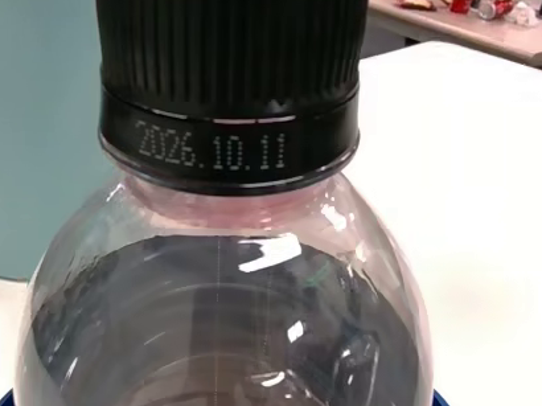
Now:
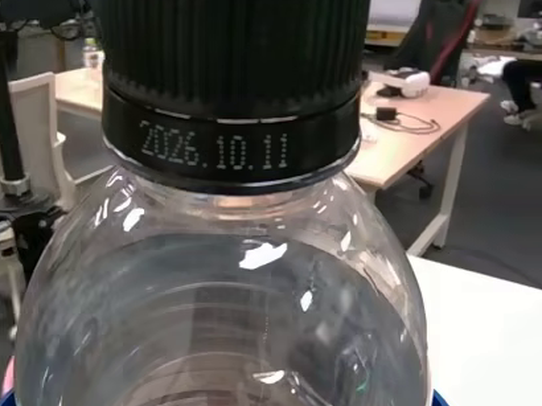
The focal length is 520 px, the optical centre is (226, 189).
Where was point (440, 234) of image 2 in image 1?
out of view
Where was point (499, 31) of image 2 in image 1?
out of view
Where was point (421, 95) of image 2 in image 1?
out of view
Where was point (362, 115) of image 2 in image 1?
[525, 8]
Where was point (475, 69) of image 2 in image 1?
out of view
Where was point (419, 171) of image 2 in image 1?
out of view
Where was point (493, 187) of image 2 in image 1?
out of view
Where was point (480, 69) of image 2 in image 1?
out of view
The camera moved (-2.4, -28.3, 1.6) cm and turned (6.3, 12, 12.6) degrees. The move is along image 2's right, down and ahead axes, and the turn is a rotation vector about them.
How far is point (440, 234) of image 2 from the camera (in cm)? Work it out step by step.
Same point in image 1: out of view, so can't triangulate
Estimated depth ≈ 234.5 cm
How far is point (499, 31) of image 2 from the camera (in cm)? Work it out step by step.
Same point in image 1: out of view, so can't triangulate
Estimated depth ≈ 409.9 cm
